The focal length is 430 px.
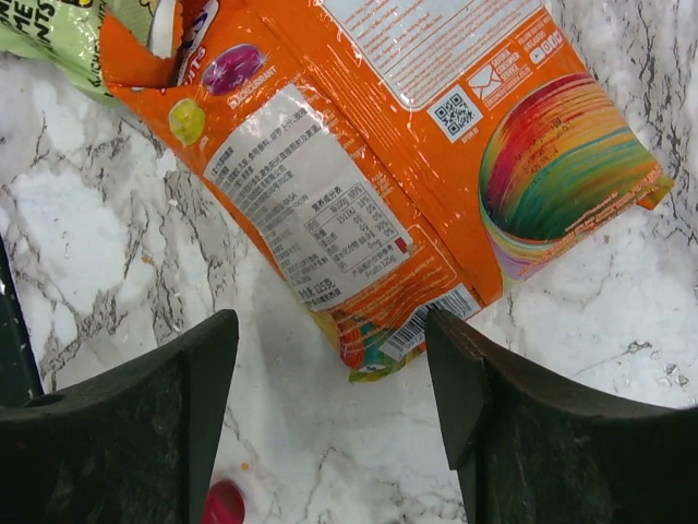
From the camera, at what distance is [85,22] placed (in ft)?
0.436

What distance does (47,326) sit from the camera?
0.177m

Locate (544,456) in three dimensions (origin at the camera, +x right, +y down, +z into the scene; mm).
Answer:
(28, 28, 62)

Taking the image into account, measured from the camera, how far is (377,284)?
0.421ft

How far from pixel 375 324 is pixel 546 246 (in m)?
0.059

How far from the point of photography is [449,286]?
0.432 ft

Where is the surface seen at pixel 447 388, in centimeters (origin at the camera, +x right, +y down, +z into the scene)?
(2.7, 3.4, 11.8)

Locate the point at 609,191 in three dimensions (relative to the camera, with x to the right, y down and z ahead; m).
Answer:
(0.080, -0.023, 0.133)

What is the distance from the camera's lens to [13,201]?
16.7 centimetres

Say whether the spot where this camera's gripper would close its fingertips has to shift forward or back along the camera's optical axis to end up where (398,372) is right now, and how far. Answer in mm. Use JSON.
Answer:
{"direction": "forward", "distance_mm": 25}

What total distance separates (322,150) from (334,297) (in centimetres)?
4.4

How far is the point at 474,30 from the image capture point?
4.76 inches

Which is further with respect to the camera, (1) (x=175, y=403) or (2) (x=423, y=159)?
(2) (x=423, y=159)

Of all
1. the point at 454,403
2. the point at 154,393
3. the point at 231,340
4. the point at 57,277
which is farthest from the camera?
the point at 57,277

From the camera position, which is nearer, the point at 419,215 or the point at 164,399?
the point at 164,399

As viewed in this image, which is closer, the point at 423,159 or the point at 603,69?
the point at 423,159

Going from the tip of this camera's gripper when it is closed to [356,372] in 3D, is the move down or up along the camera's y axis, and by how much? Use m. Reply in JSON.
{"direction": "down", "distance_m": 0.021}

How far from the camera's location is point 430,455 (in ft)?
0.594

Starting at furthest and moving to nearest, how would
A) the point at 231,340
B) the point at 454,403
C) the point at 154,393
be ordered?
the point at 231,340
the point at 454,403
the point at 154,393

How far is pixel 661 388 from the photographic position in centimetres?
17.1

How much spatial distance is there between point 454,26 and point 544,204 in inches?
2.28

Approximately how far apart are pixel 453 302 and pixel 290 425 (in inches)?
3.62

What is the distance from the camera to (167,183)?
163 mm

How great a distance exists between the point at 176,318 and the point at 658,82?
0.200 m

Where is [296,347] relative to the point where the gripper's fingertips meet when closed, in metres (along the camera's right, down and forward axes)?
(-0.015, 0.016, 0.025)

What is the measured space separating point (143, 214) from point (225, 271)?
0.038 metres

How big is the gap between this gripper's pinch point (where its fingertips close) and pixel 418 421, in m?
0.065
